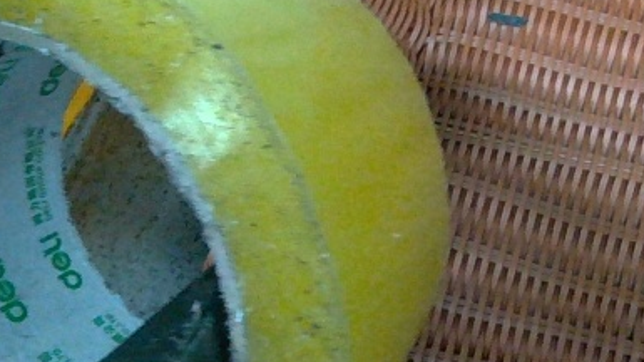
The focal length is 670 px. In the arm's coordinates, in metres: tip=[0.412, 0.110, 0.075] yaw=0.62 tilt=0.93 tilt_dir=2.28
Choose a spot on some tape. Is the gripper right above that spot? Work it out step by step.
Tape: pixel (271, 106)
Going straight down, the gripper lands at: (451, 282)
Gap right in the image ≈ -0.020 m
Gap up in the image ≈ 0.015 m
Image right, in the arm's axes = (cos(yaw), sin(yaw)) = (cos(0.62), sin(0.62)) = (0.814, 0.581)
Image up, in the arm's axes = (-sin(yaw), cos(yaw)) = (-0.581, 0.814)
Move = gap right × image right + gap up × image up = -0.020 × (0.814, 0.581) + 0.015 × (-0.581, 0.814) = (-0.025, 0.001) m
Goal = tip + move = (0.412, 0.110) + (-0.025, 0.001) = (0.387, 0.111) m
Length of the move = √((-0.025)² + 0.001²) = 0.025 m
Lined up (within 0.02 m)? 0.025 ≥ 0.02, so no
